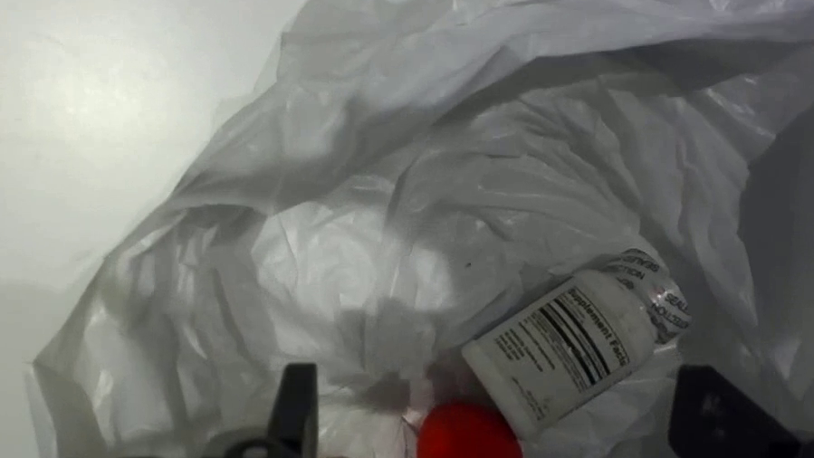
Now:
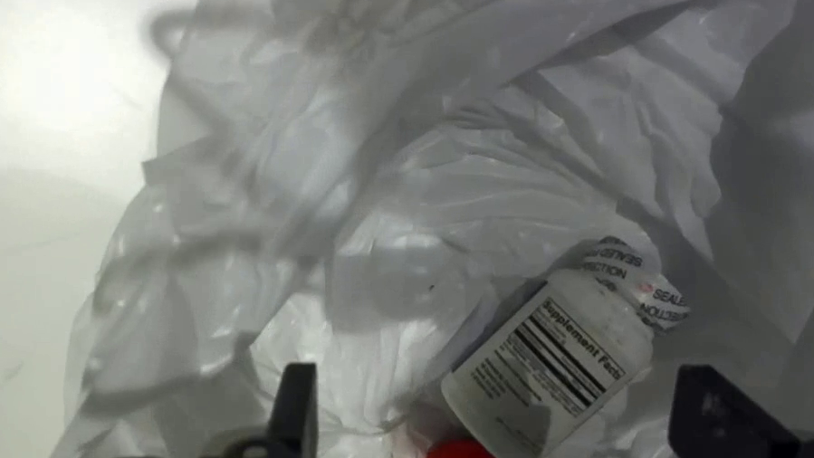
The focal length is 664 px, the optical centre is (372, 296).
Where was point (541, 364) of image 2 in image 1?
[559, 337]
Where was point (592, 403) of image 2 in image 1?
[597, 382]
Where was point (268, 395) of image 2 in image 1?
[304, 328]
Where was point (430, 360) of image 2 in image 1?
[455, 328]
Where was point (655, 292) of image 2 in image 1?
[667, 295]
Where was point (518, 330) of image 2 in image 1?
[542, 309]
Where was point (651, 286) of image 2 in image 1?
[664, 289]
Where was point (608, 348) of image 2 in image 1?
[619, 333]
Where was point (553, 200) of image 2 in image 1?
[591, 209]
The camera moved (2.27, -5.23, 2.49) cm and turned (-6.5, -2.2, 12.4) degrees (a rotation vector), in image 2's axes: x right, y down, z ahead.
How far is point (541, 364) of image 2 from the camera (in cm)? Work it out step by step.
Same point in image 1: (559, 337)
Lens distortion: small
With the camera's turn undone = (559, 337) rotated by (6.5, 2.2, -12.4) degrees = (584, 218)
Parallax in y = 218 - 364 = -146 px
Pixels from centre = 218 - 296 = -78 px
Depth = (focal length × move down - pixels from centre × move ahead) / parallax = (664 × (-5.23) - (-78) × 2.49) / (-146) = (-3472.72 - (-194.22)) / (-146) = -3278.5 / (-146) = 22.5 cm
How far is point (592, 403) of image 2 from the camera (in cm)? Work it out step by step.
Same point in image 1: (597, 382)
Lens distortion: small
With the camera's turn undone = (597, 382) rotated by (6.5, 2.2, -12.4) degrees = (630, 254)
Parallax in y = 254 - 403 = -149 px
Pixels from centre = 254 - 296 = -42 px
Depth = (focal length × move down - pixels from centre × move ahead) / parallax = (664 × (-5.23) - (-42) × 2.49) / (-149) = (-3472.72 - (-104.58)) / (-149) = -3368.14 / (-149) = 22.6 cm
